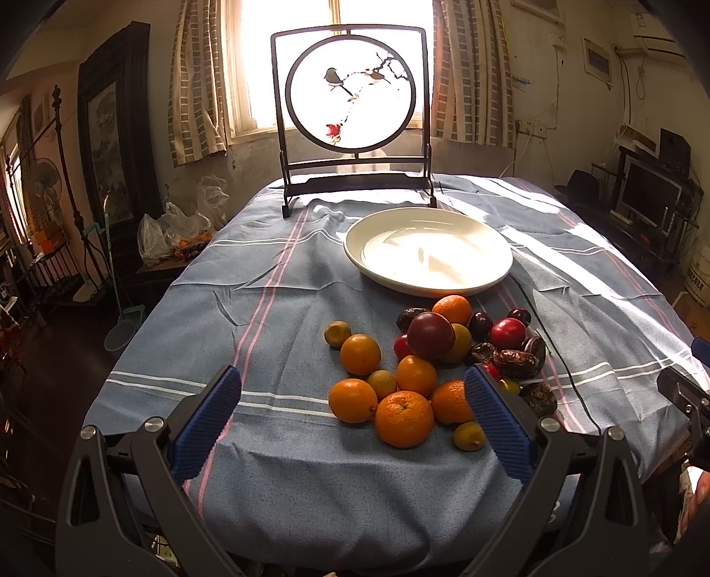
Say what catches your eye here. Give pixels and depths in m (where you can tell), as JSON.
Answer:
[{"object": "framed round bird screen", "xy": [353, 110], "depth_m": 0.526}, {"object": "big empty white plate", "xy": [427, 251], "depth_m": 0.417}, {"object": "large dark red plum", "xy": [429, 334], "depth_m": 0.218}, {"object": "monitor", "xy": [649, 190]}]

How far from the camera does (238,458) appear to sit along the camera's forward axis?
0.169 metres

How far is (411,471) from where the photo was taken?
0.502ft

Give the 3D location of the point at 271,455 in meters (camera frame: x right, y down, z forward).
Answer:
(-0.060, 0.122, 0.170)

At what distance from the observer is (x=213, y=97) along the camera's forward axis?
2.981 ft

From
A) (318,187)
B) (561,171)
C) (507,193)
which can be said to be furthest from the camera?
(561,171)

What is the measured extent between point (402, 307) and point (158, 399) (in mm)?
299

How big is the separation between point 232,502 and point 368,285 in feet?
0.976

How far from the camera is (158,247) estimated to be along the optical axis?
3.291 ft

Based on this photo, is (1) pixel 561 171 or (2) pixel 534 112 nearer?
(2) pixel 534 112

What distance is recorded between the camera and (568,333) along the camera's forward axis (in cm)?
24.9

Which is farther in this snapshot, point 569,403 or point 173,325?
point 173,325

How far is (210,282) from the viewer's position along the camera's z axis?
0.380 metres

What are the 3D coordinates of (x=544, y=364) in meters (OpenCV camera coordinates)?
(0.207, 0.078, 0.233)

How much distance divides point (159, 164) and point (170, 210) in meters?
0.436

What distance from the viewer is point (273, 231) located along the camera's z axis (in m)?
0.515

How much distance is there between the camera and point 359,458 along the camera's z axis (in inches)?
6.69

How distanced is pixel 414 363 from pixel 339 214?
0.411m
